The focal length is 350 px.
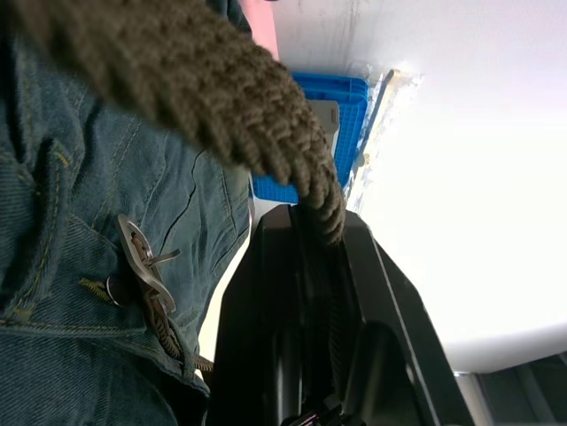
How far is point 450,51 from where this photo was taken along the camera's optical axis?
2.449ft

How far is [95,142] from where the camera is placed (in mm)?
156

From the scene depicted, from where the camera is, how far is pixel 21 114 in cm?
10.7

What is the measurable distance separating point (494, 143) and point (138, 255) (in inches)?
39.35

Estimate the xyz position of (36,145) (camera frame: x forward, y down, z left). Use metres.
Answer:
(0.114, -0.022, 0.080)

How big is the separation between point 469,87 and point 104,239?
88.5 centimetres

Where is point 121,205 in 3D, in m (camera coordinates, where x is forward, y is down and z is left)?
(0.188, -0.004, 0.086)

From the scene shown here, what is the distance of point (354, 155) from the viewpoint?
3.178ft

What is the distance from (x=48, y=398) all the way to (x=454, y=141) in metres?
0.99

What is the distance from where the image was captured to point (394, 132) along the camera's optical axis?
2.983 feet

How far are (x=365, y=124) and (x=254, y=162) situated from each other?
88.7 centimetres

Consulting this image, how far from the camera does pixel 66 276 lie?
0.465 feet

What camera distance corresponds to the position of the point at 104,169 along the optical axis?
0.542 feet

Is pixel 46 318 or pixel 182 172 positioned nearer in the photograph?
pixel 46 318

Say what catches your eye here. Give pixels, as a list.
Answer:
- woven strap [265, 142]

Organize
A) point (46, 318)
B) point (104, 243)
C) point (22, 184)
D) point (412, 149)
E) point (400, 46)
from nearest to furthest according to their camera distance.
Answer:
point (22, 184) < point (46, 318) < point (104, 243) < point (400, 46) < point (412, 149)

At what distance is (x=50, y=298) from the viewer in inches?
5.23

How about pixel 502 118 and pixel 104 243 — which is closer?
pixel 104 243
